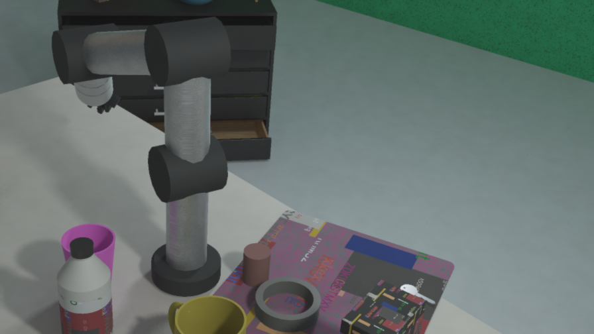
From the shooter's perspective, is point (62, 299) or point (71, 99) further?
point (71, 99)

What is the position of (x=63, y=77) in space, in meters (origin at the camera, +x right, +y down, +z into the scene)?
(-0.351, -0.134, 1.195)

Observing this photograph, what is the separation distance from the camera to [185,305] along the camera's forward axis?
1.04 meters

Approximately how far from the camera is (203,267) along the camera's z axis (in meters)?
1.21

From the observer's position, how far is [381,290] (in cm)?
98.8

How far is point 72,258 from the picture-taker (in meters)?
1.02

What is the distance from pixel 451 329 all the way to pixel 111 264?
20.15 inches

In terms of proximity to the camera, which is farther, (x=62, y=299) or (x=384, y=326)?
(x=62, y=299)

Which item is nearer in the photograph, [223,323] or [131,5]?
[223,323]

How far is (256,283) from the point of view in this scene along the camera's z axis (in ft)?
4.03

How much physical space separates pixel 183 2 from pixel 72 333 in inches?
75.87

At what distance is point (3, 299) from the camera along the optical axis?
3.818 feet

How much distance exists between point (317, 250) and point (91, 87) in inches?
17.87

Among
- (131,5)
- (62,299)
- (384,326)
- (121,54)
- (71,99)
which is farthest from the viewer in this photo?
(131,5)

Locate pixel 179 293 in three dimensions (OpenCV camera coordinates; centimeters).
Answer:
(-17.6, 19.0, 119.4)

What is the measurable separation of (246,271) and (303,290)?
0.09 metres

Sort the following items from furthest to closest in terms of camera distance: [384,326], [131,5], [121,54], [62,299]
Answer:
[131,5] > [121,54] > [62,299] > [384,326]

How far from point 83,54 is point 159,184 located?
0.23 m

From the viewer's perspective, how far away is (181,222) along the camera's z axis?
1.15 m

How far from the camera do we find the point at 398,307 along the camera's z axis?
3.163 feet

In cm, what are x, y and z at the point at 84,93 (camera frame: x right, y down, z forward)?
(-34.9, -12.0, 130.5)

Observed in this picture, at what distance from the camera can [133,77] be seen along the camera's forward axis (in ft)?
9.20

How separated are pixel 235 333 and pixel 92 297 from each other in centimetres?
19.5
